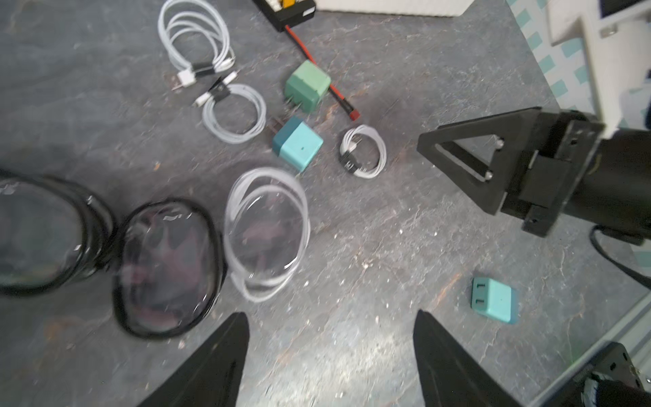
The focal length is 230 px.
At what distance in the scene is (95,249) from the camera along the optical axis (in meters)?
0.17

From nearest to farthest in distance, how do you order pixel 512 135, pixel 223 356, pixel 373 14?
pixel 223 356, pixel 512 135, pixel 373 14

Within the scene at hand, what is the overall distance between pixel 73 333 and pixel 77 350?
0.042 feet

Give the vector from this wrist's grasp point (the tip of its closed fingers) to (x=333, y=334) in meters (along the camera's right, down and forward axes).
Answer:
(0.005, 0.083, 0.142)

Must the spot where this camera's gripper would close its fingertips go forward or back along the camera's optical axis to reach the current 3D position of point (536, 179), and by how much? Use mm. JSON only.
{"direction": "forward", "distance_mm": 40}

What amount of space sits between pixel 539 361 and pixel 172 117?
1.757 ft

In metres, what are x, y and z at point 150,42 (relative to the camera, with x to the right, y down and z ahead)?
(-0.201, -0.164, 0.257)

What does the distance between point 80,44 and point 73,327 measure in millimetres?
256

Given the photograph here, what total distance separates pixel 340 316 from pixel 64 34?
1.298ft

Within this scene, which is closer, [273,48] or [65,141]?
[65,141]

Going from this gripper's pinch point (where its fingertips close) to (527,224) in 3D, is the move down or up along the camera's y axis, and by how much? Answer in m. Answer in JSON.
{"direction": "up", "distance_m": 0.034}

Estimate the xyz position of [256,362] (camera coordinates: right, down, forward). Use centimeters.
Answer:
(-6.7, 14.4, 21.3)

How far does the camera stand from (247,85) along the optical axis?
27.9 centimetres

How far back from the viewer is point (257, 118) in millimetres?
272

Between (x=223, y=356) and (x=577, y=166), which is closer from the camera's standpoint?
(x=223, y=356)

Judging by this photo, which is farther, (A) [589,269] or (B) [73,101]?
(A) [589,269]

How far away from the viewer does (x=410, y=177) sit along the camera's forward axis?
1.040 ft

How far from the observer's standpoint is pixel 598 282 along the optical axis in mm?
375

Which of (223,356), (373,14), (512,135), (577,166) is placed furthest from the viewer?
(373,14)

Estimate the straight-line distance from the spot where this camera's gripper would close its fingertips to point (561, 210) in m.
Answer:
0.15

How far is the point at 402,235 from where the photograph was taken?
291mm

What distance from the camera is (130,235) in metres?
0.18

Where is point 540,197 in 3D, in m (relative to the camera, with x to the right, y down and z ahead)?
(0.126, 0.000, 0.135)

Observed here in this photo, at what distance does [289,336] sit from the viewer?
22.5 centimetres

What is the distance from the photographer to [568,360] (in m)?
0.32

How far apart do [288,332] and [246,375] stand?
0.05 meters

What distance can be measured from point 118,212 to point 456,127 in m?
0.30
